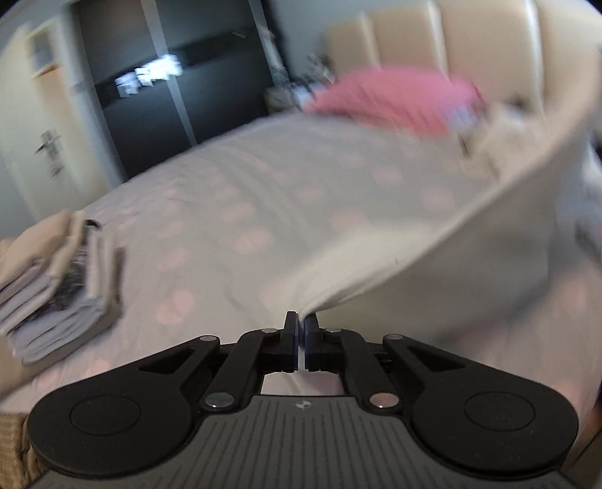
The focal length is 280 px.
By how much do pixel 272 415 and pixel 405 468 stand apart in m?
0.032

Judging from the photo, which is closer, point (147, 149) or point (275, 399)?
point (275, 399)

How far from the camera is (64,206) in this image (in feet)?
5.111

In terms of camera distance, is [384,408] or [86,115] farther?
[86,115]

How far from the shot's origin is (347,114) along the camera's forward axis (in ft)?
3.610

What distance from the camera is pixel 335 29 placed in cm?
143.2

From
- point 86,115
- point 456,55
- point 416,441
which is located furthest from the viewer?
point 86,115

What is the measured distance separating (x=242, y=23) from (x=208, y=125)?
1.038 metres

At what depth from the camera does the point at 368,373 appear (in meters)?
0.072

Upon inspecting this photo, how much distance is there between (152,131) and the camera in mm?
1985

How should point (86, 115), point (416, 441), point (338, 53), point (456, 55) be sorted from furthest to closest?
point (86, 115) > point (338, 53) > point (456, 55) > point (416, 441)

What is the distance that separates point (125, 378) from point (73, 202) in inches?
91.03

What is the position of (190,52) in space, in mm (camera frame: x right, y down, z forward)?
(-966, -1702, 1813)

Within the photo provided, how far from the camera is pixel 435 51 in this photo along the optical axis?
876 mm

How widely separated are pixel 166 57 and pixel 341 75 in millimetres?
1513

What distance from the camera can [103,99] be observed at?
164.6 cm

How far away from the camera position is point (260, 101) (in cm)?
227.9

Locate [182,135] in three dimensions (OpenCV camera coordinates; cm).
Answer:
(-104.7, -100.2, 211.1)

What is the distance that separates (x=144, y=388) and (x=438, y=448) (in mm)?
71

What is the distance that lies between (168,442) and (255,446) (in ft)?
0.059

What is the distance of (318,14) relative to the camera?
1.459m

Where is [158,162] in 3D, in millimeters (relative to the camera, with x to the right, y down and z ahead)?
(-1257, -774, 2113)

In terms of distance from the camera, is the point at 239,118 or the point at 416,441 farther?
the point at 239,118
